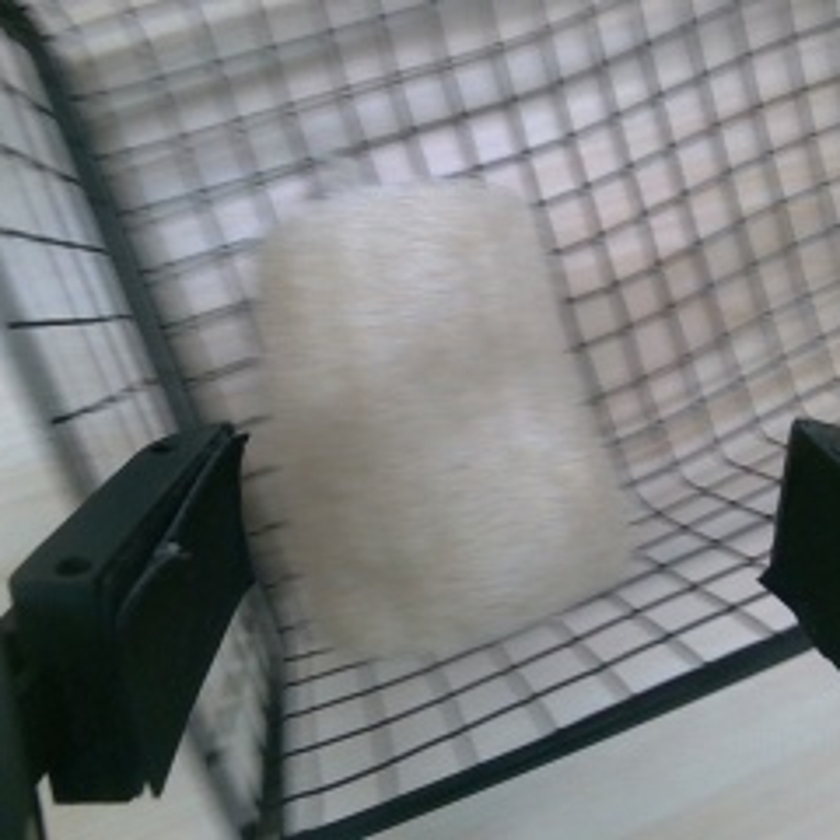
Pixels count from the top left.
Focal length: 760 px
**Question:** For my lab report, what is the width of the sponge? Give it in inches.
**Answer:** About 2.3 inches

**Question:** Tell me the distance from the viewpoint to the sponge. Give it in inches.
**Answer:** About 4.9 inches

